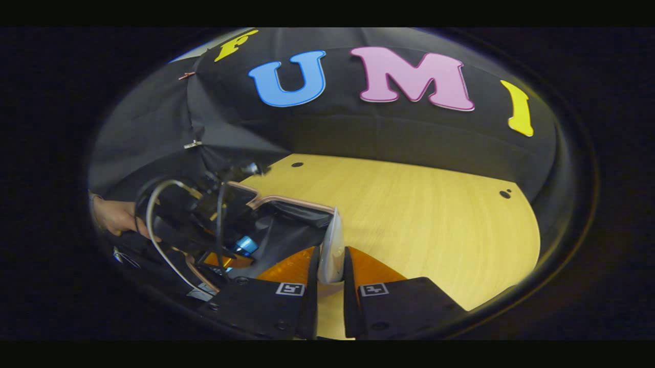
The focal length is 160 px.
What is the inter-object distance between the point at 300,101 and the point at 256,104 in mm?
231

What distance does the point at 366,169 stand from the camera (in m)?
0.560

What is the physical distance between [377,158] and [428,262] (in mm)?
481

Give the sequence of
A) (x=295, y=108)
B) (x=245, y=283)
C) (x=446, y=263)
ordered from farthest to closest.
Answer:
(x=295, y=108)
(x=446, y=263)
(x=245, y=283)

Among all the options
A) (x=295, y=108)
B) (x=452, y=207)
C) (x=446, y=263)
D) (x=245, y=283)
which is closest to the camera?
(x=245, y=283)

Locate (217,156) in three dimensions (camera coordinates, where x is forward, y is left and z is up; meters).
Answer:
(0.623, 0.580, 0.240)

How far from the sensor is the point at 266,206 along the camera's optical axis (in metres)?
0.385

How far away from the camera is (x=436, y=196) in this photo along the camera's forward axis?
0.398 meters

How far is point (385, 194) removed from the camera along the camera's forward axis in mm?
439

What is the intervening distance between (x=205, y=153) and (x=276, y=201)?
61.3 centimetres

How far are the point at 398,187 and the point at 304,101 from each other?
48.9 centimetres

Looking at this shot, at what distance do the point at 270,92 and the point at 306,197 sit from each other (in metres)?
0.522

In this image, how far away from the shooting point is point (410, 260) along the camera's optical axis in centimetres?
25.5

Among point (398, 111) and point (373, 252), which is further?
point (398, 111)

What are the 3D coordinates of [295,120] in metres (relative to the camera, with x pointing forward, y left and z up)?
(0.570, 0.139, 0.363)

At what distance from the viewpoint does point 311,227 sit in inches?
13.45

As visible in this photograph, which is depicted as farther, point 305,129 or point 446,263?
point 305,129

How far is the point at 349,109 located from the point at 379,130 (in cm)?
13.9

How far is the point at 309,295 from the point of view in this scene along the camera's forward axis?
0.219 ft

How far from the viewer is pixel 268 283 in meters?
0.069

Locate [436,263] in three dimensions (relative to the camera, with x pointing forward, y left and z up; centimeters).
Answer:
(22.9, -23.0, -16.2)

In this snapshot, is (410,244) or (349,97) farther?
(349,97)

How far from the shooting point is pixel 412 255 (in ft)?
0.870
